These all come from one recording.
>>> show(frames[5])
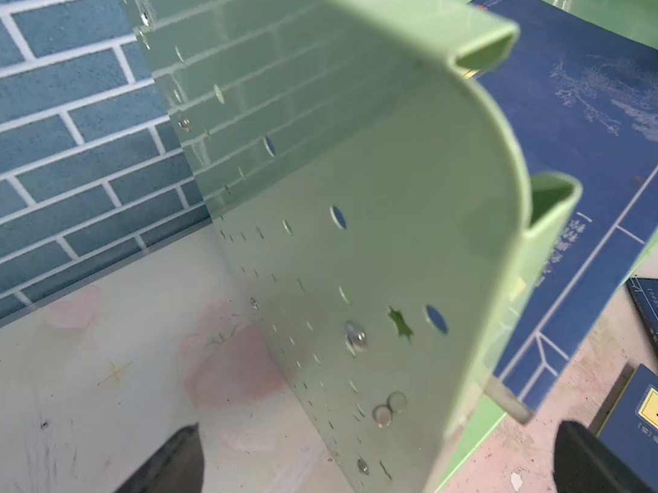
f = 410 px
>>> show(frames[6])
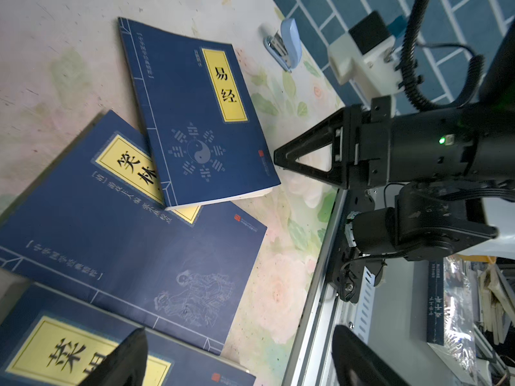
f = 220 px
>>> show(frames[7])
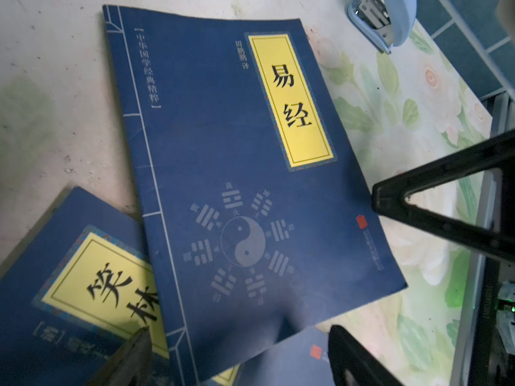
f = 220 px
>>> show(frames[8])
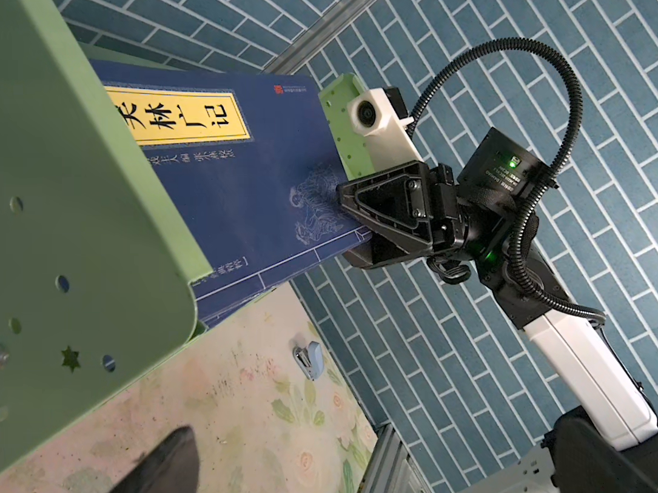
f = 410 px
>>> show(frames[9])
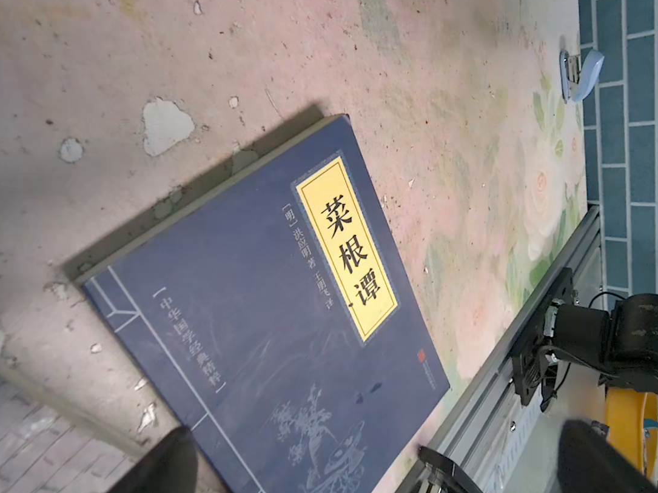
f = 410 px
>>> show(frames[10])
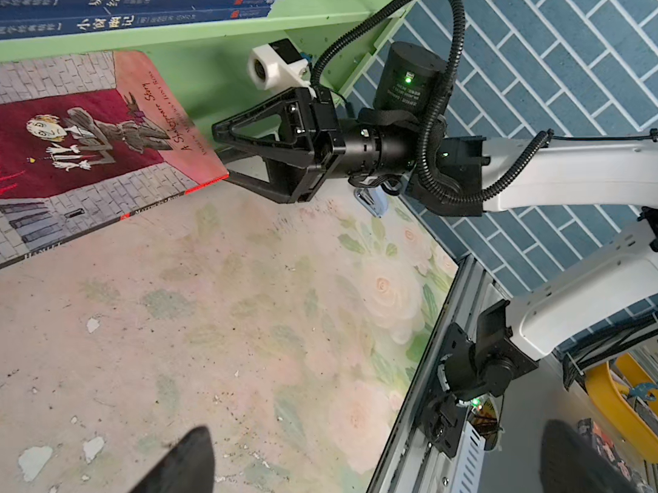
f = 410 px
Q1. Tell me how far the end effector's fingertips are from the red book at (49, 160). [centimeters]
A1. The red book at (49, 160) is 30.4 cm away.

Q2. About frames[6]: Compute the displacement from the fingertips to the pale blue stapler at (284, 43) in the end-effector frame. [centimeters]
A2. The move is 7.5 cm right, 15.3 cm up and 33.8 cm forward.

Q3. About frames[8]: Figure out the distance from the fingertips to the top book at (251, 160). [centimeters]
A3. roughly 20.4 cm

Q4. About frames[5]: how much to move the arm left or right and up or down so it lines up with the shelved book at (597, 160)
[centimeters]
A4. Translate 8.2 cm right and 3.5 cm up.

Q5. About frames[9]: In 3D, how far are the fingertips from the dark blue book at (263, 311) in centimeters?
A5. My estimate: 10.2 cm.

